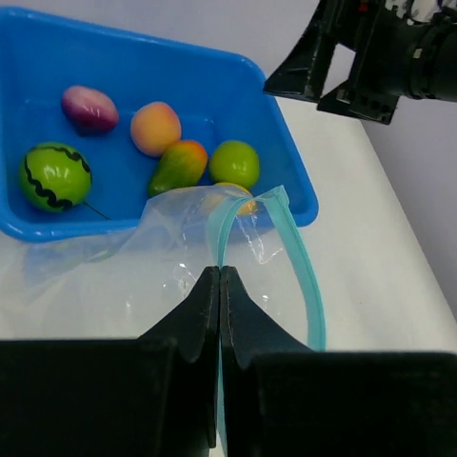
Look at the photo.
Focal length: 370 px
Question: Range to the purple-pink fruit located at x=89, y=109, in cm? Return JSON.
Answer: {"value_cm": 50}

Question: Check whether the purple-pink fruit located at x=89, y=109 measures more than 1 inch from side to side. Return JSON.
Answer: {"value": true}

